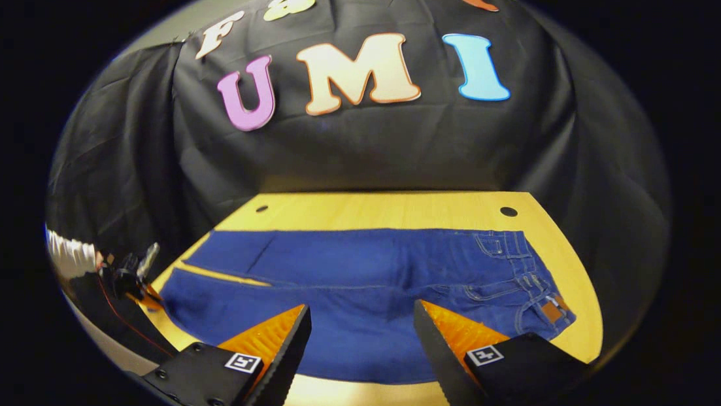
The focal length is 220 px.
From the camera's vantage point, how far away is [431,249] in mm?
425

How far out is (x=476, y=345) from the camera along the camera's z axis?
6.9cm

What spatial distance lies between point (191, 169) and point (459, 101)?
120.0 cm

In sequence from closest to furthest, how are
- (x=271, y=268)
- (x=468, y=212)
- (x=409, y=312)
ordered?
(x=409, y=312)
(x=271, y=268)
(x=468, y=212)

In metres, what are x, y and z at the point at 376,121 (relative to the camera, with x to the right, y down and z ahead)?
(0.055, -0.311, 0.654)

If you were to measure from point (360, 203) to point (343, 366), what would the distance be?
579mm

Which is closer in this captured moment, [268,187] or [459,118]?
[459,118]

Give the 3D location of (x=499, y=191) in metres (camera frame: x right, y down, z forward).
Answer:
(0.528, -0.060, 0.669)

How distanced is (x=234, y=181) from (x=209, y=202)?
0.227 m

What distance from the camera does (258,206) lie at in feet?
2.695

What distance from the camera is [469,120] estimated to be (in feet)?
1.921

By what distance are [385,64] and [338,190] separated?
57.1cm

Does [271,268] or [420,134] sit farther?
[420,134]

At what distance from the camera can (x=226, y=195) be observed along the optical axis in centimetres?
87.4

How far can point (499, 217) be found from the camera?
0.514 meters

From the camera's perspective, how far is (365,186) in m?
0.779

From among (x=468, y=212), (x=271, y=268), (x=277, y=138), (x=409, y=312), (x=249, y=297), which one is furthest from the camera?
(x=277, y=138)

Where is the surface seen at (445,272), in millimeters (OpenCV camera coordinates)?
(161, 147, 352)

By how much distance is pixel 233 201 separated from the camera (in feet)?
2.930

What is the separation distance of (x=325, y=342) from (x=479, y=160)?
736mm

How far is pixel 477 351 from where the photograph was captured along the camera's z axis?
6.0 cm

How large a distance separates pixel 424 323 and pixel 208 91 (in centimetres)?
109.0
